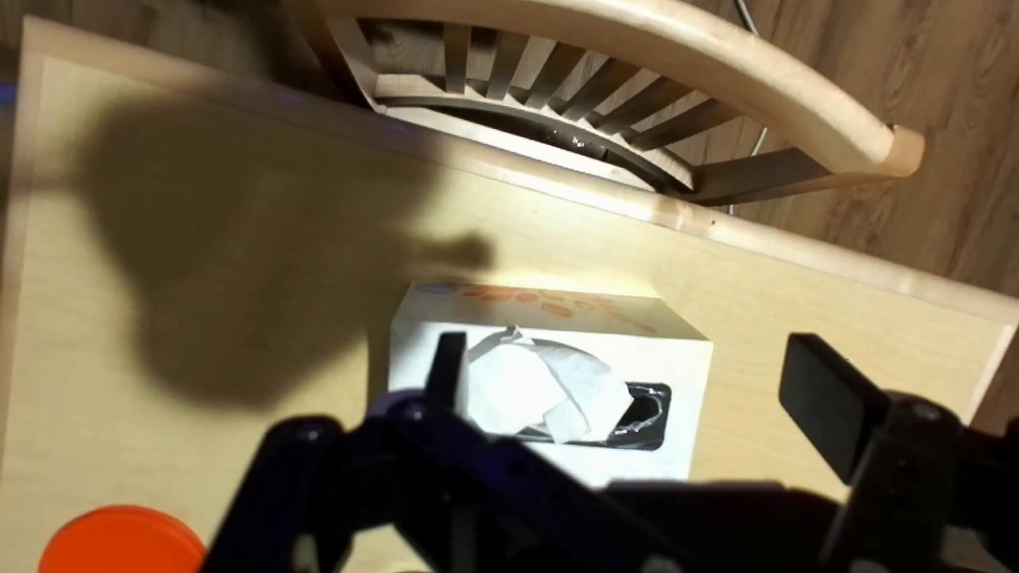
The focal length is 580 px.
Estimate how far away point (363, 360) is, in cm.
52.3
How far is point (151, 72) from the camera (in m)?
0.455
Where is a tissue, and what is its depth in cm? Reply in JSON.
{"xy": [543, 387], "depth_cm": 37.3}
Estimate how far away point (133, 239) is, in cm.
48.2
